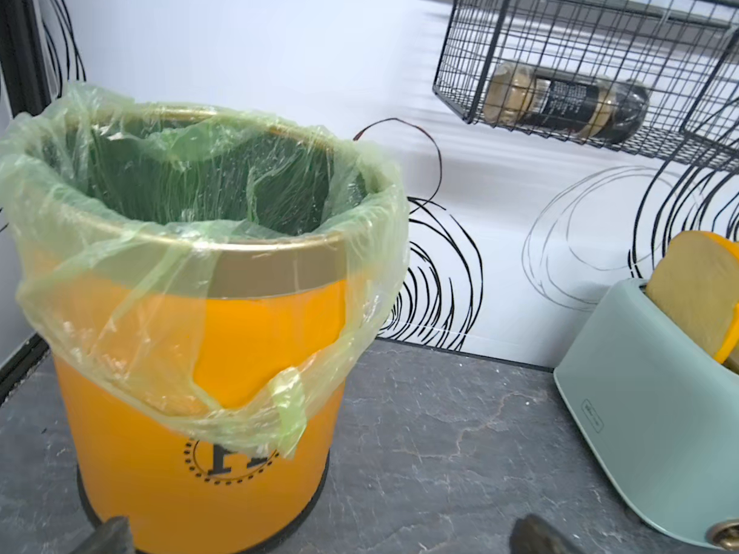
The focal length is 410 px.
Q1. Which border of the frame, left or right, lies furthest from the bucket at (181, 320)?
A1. right

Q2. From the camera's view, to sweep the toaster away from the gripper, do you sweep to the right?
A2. yes

